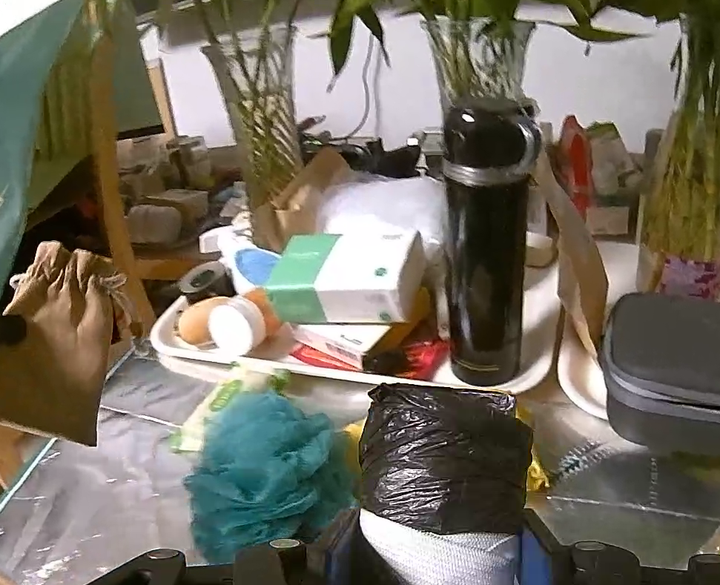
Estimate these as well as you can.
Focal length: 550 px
Would you say pixel 552,437 sits under 0.27 metres away from the camera?
Nope
For this image, is pixel 491,561 less than 0.2 metres away from the camera?
Yep
Ranking pixel 281,103 and pixel 365,167 by distance from the camera, which comes out farther? Reply in plain English.
When pixel 281,103 and pixel 365,167 are compared by camera distance, the farther is pixel 365,167.
Determine the distance from pixel 365,167 to pixel 520,459. Measure in metres. Reply in plain English.
The actual distance between pixel 365,167 and pixel 520,459 is close to 0.805 metres.
Tell me the distance from the viewpoint to pixel 520,459. Measure in metres. Reply in plain English.
As far as I can tell, pixel 520,459 is 0.125 metres from the camera.
Estimate how far from the lens pixel 398,265 is. Measure in metres. Reply in plain English.
In this image, the depth of pixel 398,265 is roughly 0.489 metres.
Checking: how far is pixel 281,103 from pixel 398,265 (metres)? Reply in plain English.
Straight-line distance, pixel 281,103 to pixel 398,265: 0.270 metres.
What's the spatial distance between pixel 552,437 and pixel 491,561 (metres)? Reply in plain English.
In the real scene, pixel 552,437 and pixel 491,561 are separated by 0.335 metres, point to point.
